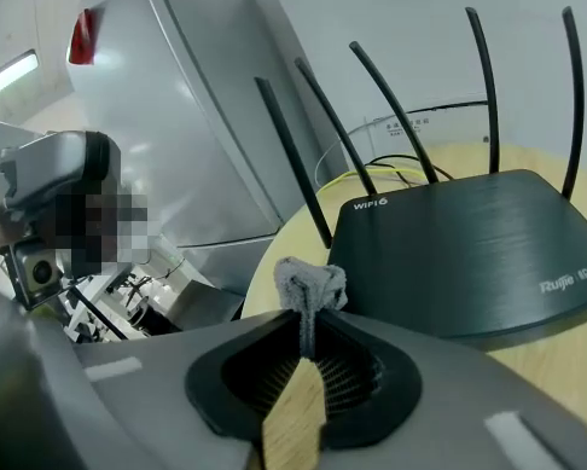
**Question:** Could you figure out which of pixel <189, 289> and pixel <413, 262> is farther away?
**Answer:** pixel <189, 289>

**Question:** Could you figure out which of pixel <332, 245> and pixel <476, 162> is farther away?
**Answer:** pixel <476, 162>

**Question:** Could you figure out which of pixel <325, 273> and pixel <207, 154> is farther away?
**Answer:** pixel <207, 154>

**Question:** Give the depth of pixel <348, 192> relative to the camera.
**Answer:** around 12.9 inches

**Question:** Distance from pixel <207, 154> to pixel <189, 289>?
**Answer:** around 26.3 inches

